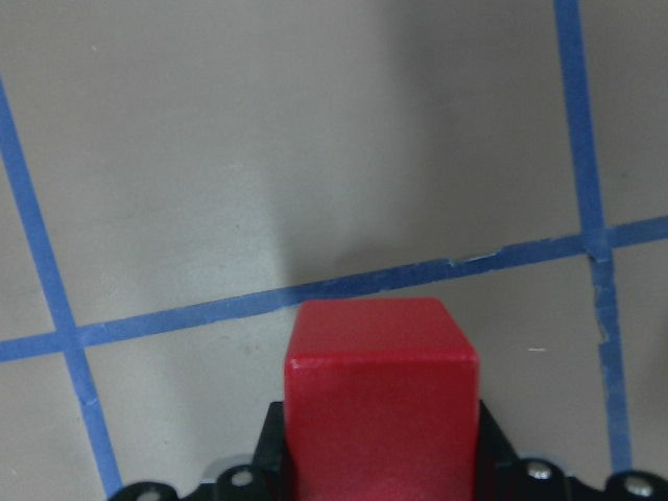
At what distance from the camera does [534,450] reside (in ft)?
0.732

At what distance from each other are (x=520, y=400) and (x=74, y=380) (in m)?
0.205

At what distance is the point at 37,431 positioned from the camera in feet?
0.750

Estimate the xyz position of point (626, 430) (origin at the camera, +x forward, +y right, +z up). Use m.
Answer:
(0.220, 0.132, -0.081)

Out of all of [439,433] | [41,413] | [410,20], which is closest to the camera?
[439,433]

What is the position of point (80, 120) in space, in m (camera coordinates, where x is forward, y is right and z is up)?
(0.204, -0.108, 0.056)

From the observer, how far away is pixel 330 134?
20.2 cm

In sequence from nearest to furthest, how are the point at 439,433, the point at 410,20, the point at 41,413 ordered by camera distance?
the point at 439,433, the point at 410,20, the point at 41,413

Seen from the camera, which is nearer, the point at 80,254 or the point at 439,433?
the point at 439,433

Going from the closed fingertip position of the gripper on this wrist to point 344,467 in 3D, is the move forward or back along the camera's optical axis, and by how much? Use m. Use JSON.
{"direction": "back", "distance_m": 0.032}

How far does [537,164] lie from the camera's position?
202 mm

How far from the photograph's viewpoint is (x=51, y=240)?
213mm

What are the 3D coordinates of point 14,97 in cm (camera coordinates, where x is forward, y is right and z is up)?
(20.3, -13.6, 6.5)

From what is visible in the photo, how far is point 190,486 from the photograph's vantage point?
0.759 feet

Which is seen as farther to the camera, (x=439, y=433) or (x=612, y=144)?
(x=612, y=144)

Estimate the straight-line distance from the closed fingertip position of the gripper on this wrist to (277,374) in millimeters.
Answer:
72

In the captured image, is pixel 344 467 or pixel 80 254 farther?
pixel 80 254

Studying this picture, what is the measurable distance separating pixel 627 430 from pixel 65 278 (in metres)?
0.264

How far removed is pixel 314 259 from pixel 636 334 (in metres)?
0.145

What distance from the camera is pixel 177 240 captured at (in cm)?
21.2

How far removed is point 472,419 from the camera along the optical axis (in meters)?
0.127

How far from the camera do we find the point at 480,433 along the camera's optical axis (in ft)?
0.430

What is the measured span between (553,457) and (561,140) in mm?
143

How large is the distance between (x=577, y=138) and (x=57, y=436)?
10.62 inches

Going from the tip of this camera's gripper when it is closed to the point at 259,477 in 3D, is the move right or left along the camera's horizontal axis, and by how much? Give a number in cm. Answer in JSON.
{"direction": "left", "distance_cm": 3.0}

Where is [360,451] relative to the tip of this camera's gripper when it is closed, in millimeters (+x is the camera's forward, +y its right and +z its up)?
(-33, -6, 5)

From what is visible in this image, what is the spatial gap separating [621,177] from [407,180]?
8.9cm
